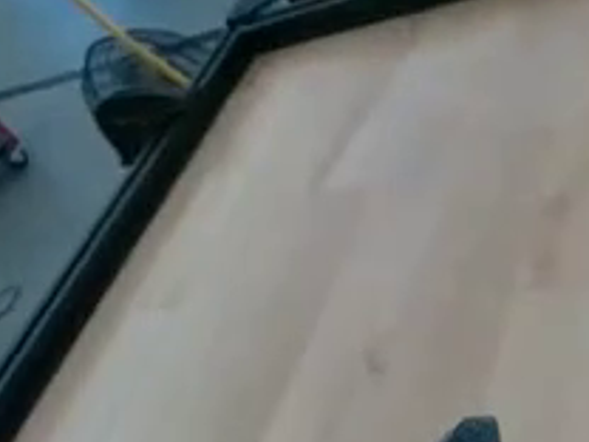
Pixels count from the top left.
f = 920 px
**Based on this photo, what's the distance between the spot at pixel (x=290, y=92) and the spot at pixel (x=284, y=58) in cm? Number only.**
5.1

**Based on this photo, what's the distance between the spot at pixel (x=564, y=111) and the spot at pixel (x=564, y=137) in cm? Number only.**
1.9

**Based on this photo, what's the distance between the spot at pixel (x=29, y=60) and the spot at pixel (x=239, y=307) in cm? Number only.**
384.5

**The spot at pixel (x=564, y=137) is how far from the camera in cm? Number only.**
39.3

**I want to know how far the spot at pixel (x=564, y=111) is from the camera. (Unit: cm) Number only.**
40.6

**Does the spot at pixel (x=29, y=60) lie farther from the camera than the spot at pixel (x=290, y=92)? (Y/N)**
Y

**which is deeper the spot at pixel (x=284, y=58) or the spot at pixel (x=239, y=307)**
spot at pixel (x=284, y=58)

